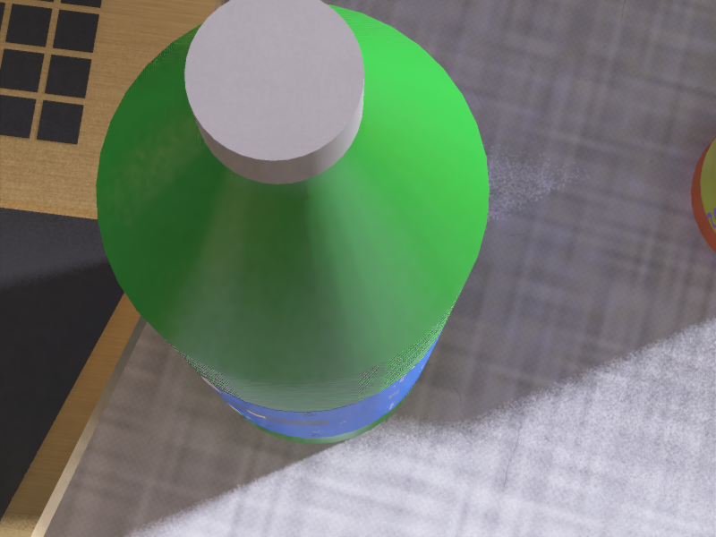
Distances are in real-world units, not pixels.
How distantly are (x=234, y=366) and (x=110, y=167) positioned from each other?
0.168ft

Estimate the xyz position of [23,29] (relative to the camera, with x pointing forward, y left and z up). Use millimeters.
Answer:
(540, 133, 95)

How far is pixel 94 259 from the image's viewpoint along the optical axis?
0.485 m

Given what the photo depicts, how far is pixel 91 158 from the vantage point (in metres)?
0.532

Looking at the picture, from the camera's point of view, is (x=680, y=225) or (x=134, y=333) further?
(x=680, y=225)

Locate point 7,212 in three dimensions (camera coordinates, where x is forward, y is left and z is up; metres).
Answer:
(0.515, 0.133, 0.021)

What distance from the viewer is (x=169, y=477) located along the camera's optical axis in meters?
0.521

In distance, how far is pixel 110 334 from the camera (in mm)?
434

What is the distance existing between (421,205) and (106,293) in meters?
0.211

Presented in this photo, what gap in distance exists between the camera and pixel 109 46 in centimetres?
54.0

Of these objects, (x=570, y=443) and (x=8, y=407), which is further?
(x=570, y=443)

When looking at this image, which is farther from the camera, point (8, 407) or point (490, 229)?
point (490, 229)

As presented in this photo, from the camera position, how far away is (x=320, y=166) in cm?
23.6

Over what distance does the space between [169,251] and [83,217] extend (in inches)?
9.95

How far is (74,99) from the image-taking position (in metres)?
0.536

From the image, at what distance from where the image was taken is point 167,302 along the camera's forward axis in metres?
0.287

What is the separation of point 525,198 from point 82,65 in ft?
0.603
